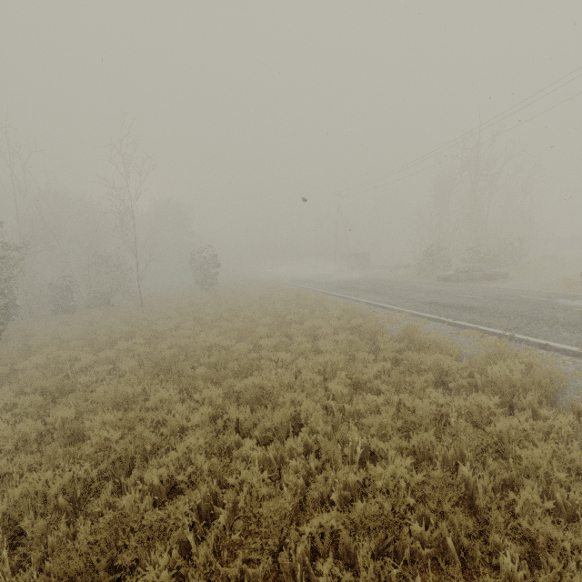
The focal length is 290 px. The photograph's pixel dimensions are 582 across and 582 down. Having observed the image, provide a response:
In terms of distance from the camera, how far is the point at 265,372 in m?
7.64

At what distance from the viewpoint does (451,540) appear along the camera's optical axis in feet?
9.98

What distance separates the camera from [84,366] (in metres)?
9.69

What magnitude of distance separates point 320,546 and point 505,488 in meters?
2.62

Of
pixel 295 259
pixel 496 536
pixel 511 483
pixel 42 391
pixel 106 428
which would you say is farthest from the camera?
pixel 295 259

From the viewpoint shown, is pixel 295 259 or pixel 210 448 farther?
pixel 295 259

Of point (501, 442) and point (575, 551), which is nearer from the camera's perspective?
point (575, 551)

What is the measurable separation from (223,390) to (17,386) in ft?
21.8

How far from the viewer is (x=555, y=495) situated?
3.42 metres

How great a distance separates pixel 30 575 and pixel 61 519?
3.30 ft

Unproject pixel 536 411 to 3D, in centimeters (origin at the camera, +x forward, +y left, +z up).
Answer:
(491, -415, -203)

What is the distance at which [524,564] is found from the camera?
9.77 ft

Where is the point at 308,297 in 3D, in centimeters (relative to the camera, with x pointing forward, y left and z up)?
(1872, -114, -44)

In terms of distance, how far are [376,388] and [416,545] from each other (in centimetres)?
371

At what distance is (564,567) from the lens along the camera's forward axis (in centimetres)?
291

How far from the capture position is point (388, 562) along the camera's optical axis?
9.81 feet

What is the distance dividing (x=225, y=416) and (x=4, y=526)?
10.1 feet

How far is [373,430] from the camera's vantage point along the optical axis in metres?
4.57

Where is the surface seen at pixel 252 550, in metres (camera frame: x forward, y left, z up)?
(3.40, 0.45, -3.04)

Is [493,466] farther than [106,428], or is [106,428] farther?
[106,428]

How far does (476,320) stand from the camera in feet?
33.9

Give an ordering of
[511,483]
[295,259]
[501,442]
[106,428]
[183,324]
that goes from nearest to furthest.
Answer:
[511,483]
[501,442]
[106,428]
[183,324]
[295,259]
